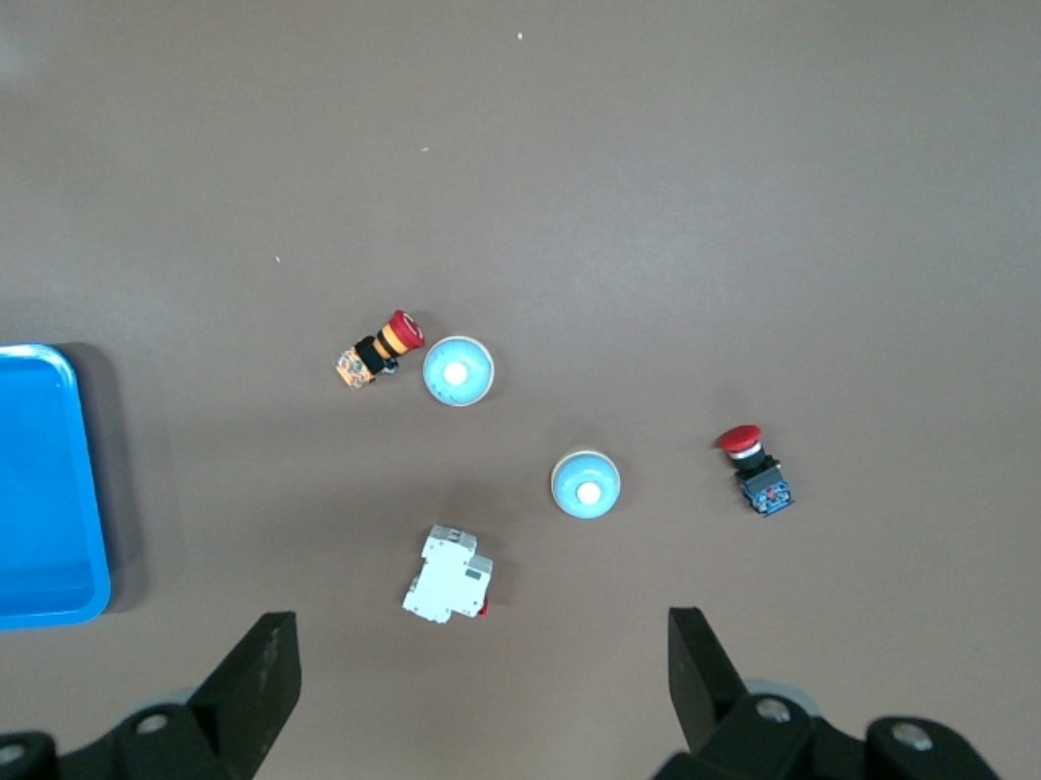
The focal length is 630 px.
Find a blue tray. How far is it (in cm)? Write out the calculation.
Position in the image: (56, 584)
Edges: (55, 350), (55, 624)
Size in pixels = 624 - 350 = 274 px
Physical size: about 25.6 cm
Distance from the camera = focal length * physical size / size in pixels = 630 * 25.6 / 274 = 58.9 cm
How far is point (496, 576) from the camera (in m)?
0.60
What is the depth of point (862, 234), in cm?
55.8
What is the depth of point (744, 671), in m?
0.61
